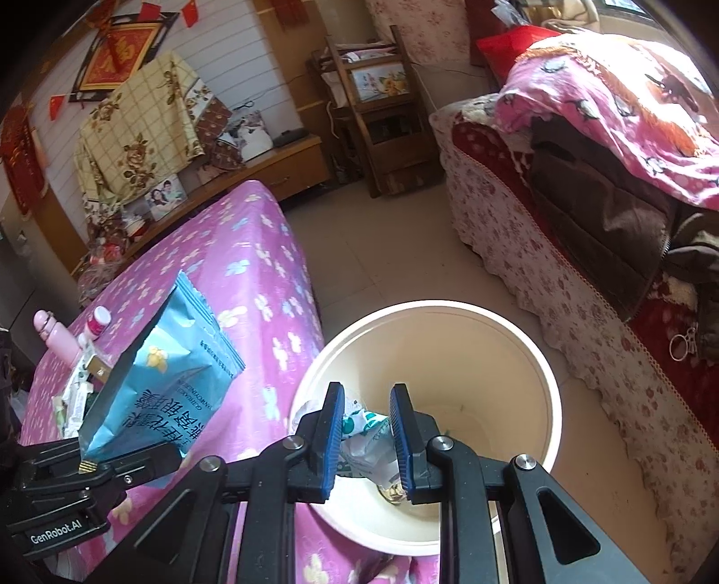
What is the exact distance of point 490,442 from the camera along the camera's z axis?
1.226ft

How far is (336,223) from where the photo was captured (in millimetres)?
1266

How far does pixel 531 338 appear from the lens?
0.608 metres

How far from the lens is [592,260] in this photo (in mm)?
283

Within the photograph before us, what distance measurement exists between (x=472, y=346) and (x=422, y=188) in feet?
3.954

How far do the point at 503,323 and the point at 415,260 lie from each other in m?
0.697

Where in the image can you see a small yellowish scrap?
(396, 494)

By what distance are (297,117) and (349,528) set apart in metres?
1.801

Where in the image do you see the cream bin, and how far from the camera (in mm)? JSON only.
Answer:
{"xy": [545, 386], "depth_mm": 209}

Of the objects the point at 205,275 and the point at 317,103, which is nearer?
the point at 205,275

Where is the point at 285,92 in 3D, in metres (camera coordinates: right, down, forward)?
(-0.459, -1.306, 1.160)

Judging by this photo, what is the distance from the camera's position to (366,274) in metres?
0.953

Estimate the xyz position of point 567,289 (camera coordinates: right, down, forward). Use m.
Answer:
(0.372, -0.050, 0.403)

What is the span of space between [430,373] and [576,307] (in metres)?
0.309

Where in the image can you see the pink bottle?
(56, 337)

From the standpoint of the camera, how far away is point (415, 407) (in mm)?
438

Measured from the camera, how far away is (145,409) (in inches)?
3.64

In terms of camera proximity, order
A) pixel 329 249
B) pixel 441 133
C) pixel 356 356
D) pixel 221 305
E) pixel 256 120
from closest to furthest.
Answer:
1. pixel 221 305
2. pixel 356 356
3. pixel 441 133
4. pixel 329 249
5. pixel 256 120

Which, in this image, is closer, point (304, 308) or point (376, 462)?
point (376, 462)

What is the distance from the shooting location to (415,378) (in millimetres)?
393
